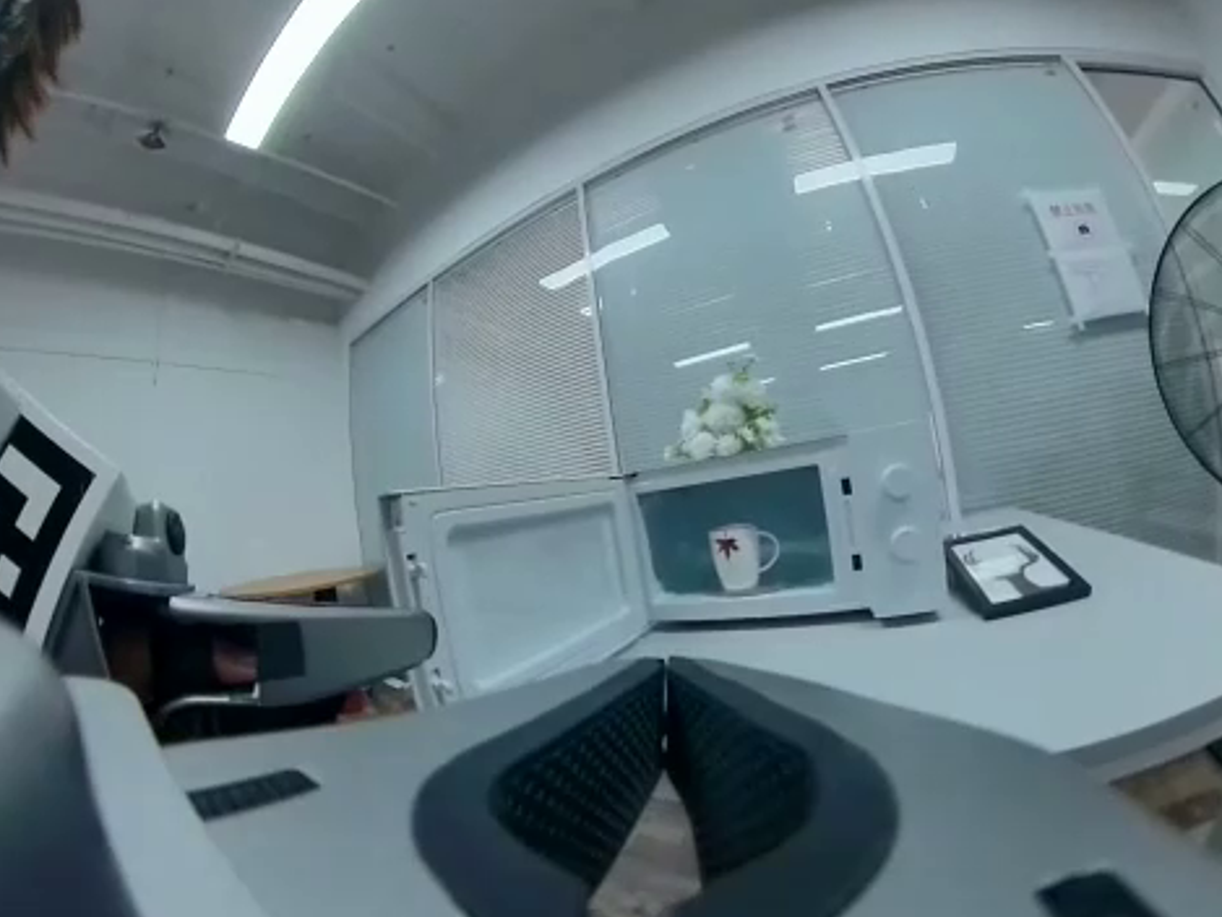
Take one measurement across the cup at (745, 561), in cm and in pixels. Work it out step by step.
Physical size ≈ 10.1 cm
Edge pixels: (745, 524), (745, 590)
Apparent size = 590 − 524 = 66 px
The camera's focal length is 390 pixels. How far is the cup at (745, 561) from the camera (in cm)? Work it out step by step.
Depth = focal length × physical size ÷ apparent size = 390 × 10.1 ÷ 66 = 59.7 cm
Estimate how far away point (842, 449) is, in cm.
49.3
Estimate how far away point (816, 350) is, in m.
1.154
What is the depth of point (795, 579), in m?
0.559
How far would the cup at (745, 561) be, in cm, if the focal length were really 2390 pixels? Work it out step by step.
Depth = focal length × physical size ÷ apparent size = 2390 × 10.1 ÷ 66 = 365.7 cm
